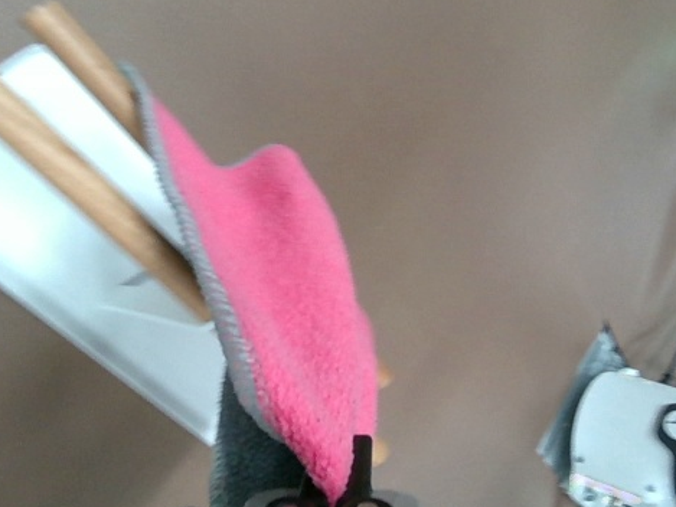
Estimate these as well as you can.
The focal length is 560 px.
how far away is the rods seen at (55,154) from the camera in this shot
184 mm
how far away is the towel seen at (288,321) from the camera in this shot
154 mm
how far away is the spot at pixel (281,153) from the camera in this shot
212 mm
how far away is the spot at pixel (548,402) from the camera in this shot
602 mm
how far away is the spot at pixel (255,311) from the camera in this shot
146 mm
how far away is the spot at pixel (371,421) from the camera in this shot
150 mm
